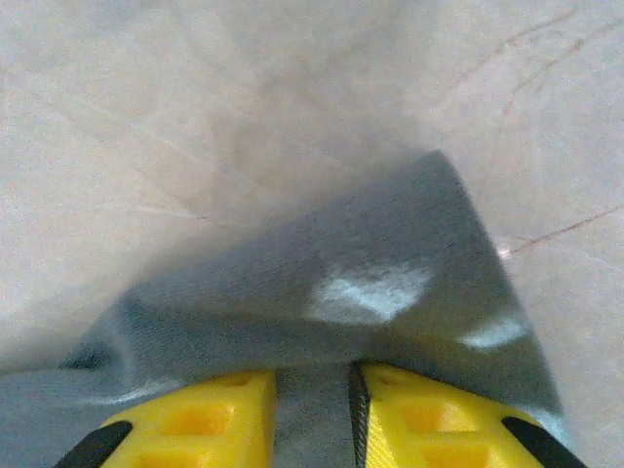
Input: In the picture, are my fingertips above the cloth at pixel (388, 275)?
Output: No.
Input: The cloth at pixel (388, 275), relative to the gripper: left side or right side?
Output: Right.
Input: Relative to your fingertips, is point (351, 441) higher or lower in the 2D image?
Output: Lower.
